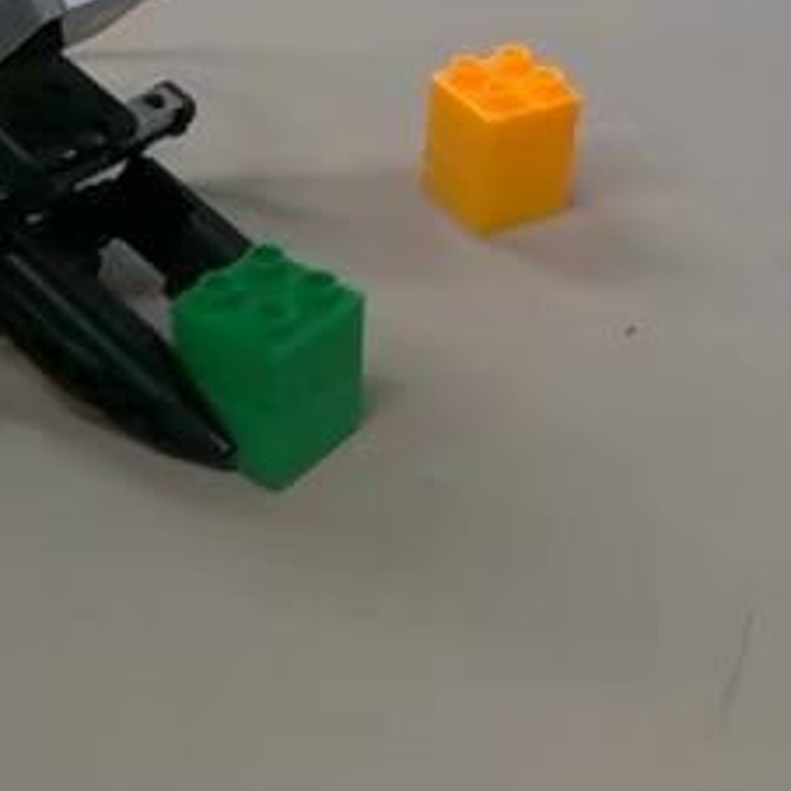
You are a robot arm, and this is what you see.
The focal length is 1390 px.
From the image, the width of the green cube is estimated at 3.9 centimetres.
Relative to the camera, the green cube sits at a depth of 29.0 centimetres.
